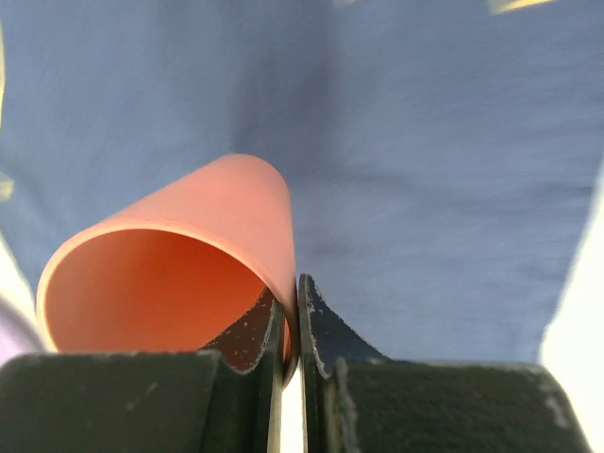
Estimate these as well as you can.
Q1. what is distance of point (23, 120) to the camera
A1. 12.3 inches.

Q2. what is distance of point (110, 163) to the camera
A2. 12.3 inches.

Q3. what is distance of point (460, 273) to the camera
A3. 11.0 inches.

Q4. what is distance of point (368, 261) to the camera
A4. 11.6 inches.

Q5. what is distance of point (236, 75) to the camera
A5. 9.9 inches.

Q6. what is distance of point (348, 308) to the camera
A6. 12.7 inches.

